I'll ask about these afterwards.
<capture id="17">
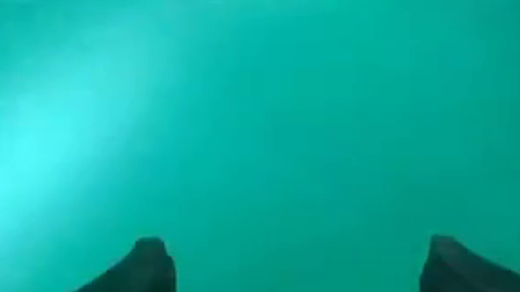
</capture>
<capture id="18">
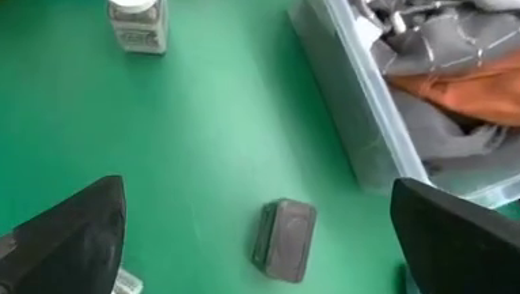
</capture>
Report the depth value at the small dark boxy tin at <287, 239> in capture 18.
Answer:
About 33.0cm.
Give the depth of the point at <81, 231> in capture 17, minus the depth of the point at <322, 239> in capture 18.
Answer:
-13.5cm.
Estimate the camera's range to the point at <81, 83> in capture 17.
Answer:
About 29.6cm.
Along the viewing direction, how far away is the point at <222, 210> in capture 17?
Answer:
About 30.3cm.
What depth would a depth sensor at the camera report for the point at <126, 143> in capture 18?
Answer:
About 40.9cm.
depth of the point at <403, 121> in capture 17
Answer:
About 33.9cm.
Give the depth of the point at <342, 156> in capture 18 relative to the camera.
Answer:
About 43.5cm.
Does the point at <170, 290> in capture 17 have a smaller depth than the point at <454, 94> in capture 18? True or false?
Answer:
True.
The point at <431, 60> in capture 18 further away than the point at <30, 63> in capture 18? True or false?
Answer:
False.
